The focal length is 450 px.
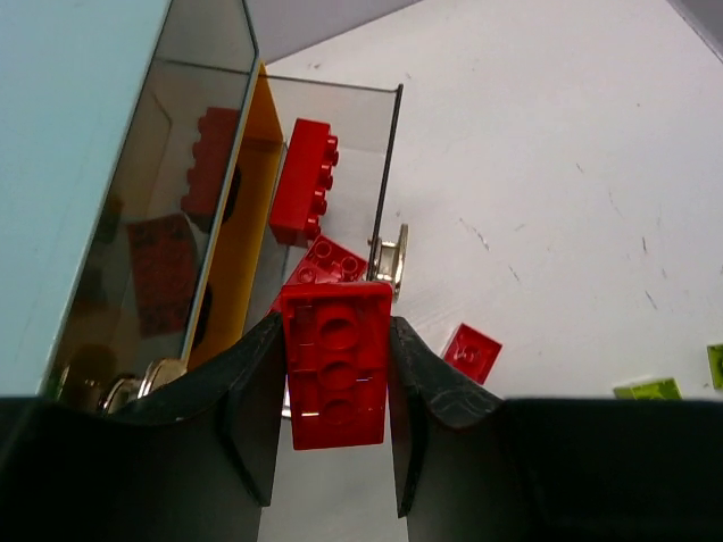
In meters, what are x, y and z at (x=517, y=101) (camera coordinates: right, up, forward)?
(0.135, 0.146, 0.386)

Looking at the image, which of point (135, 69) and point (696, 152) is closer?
point (135, 69)

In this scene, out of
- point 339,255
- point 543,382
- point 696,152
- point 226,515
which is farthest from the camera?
point 696,152

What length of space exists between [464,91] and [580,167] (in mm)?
117

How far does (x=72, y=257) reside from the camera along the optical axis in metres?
0.103

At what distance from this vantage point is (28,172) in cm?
10.9

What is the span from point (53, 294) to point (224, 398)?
0.054 metres

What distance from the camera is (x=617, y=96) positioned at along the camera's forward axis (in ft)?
1.274

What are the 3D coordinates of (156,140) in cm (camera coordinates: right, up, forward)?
(-6.0, 3.8, 12.9)

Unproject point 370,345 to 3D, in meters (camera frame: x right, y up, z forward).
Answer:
(0.003, -0.023, 0.135)

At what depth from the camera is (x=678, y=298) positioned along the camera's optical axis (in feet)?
1.113

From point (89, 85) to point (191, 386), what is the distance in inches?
3.44

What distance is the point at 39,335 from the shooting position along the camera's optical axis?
98mm

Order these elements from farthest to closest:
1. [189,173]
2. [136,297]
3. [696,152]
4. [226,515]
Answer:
[696,152], [189,173], [136,297], [226,515]

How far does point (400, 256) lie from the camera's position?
0.703ft

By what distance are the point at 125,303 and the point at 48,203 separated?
3.3cm

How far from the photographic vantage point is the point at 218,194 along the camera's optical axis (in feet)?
0.622

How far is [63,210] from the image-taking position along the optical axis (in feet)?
0.350

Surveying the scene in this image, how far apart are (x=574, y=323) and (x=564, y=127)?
0.549 ft

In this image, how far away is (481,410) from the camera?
73mm

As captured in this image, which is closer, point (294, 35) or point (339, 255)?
point (339, 255)

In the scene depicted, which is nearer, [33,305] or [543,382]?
[33,305]

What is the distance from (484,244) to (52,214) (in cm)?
29.9
